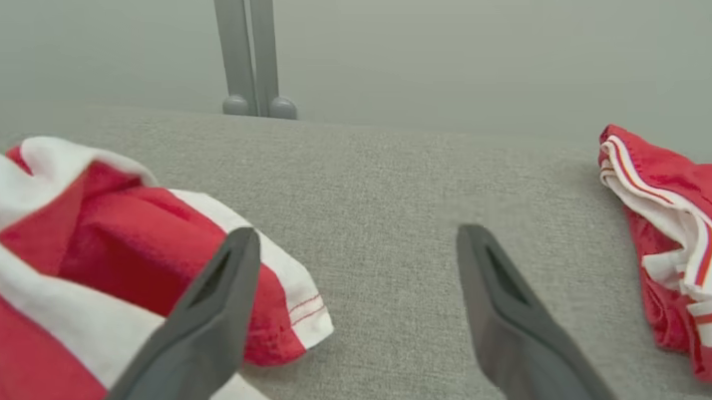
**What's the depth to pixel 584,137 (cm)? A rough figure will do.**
Approximately 69 cm.

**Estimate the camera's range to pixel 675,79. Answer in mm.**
Pixel 675,79 sits about 636 mm away.

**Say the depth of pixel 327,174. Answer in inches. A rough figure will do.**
I'd say 13 in.

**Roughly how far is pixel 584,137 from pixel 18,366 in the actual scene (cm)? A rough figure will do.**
The distance is about 71 cm.

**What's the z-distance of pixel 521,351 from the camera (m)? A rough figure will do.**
0.08 m, roughly.

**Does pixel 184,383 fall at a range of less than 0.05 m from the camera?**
No

